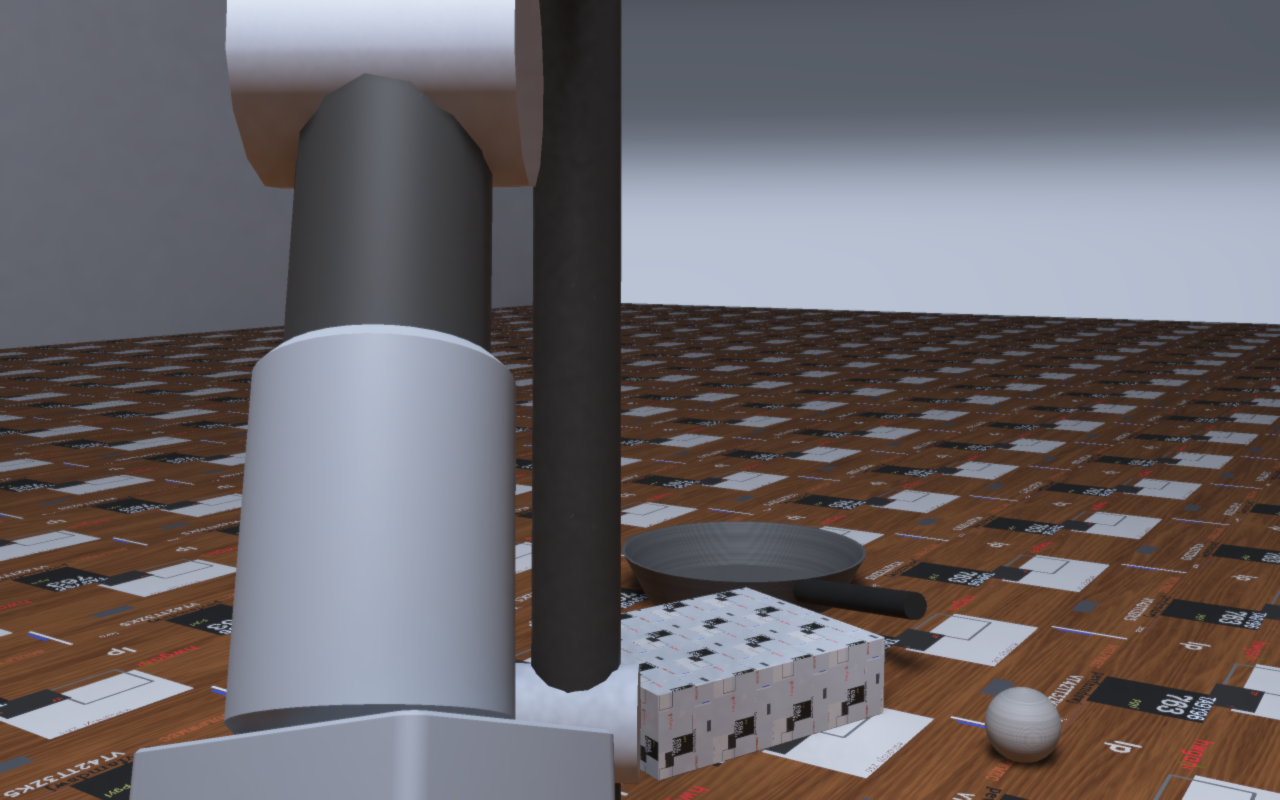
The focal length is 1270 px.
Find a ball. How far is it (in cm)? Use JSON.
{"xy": [1023, 724], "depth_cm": 83.5}
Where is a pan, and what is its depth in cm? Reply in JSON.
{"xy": [761, 562], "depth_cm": 134.9}
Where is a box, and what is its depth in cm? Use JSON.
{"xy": [744, 677], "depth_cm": 86.3}
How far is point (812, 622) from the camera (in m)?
0.971
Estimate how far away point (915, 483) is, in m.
1.797
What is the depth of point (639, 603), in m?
1.227
